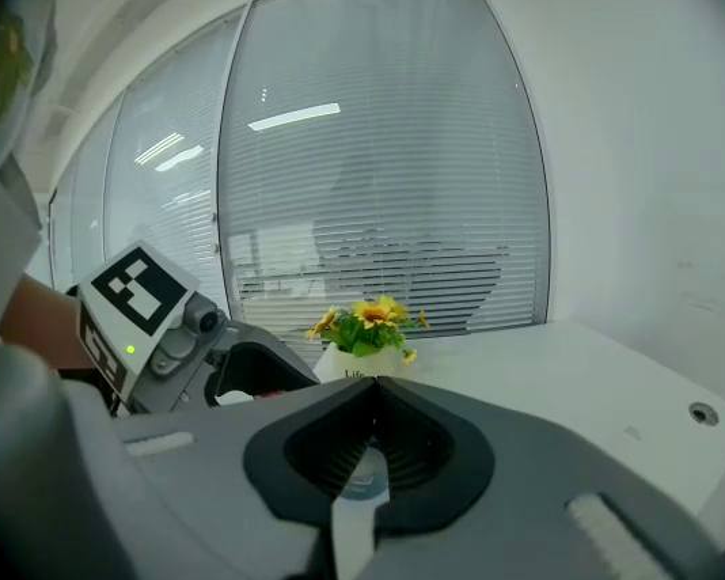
Between the spot at [331, 171] and the spot at [215, 376], the one that comes first in depth is the spot at [215, 376].
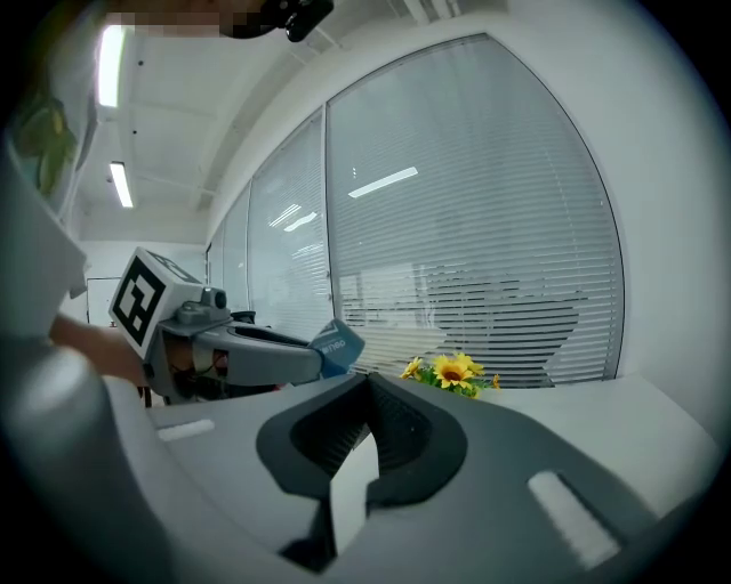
Between the spot at [303, 159] and the spot at [431, 325], the one that comes first in depth is the spot at [431, 325].
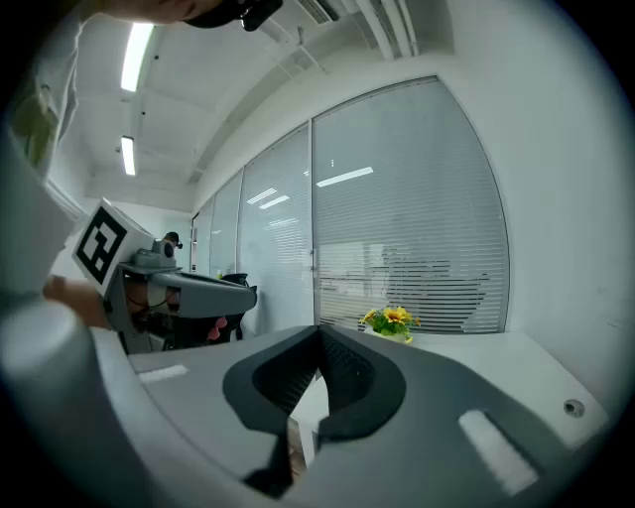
Between the spot at [419, 197] and the spot at [329, 229], the one that comes first in depth is the spot at [419, 197].
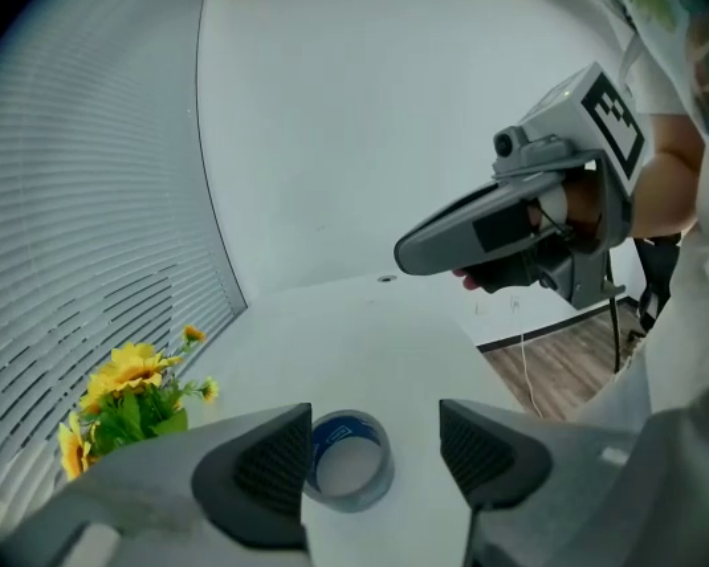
Between the spot at [451, 457] and the spot at [361, 127], the one that comes first in depth is the spot at [451, 457].
